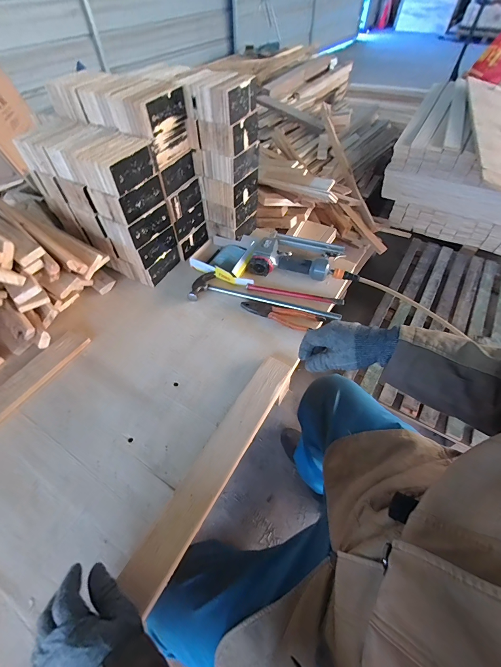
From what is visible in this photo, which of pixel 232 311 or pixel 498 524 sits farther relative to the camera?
pixel 232 311

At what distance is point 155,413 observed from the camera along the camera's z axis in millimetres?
551

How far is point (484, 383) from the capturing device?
38.5 centimetres

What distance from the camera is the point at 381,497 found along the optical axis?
1.472 feet

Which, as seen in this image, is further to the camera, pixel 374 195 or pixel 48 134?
pixel 374 195

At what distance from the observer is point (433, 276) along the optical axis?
58.51 inches

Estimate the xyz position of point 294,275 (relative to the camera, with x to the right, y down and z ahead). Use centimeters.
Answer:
(11.3, -15.0, 76.2)

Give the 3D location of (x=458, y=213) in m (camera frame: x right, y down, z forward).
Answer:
(1.085, -0.625, 1.539)

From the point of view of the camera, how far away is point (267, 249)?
2.409 ft

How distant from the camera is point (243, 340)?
2.130 feet

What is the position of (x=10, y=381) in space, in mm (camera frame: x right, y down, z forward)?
(-472, 94, 581)

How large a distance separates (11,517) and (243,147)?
815 millimetres

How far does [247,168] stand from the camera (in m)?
0.719

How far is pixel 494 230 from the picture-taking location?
1.530m

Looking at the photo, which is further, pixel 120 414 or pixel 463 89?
pixel 463 89

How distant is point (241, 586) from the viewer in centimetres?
49.1

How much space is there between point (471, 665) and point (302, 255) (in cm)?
73.8

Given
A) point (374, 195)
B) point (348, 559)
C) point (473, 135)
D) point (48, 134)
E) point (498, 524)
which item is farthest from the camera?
point (374, 195)

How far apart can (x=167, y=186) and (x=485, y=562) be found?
0.762m

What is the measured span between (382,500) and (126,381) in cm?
49.9

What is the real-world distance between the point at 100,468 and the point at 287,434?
0.723 meters

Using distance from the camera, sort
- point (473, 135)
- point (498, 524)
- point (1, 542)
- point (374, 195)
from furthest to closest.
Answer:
point (374, 195), point (473, 135), point (1, 542), point (498, 524)

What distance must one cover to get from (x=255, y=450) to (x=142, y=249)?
2.548 feet
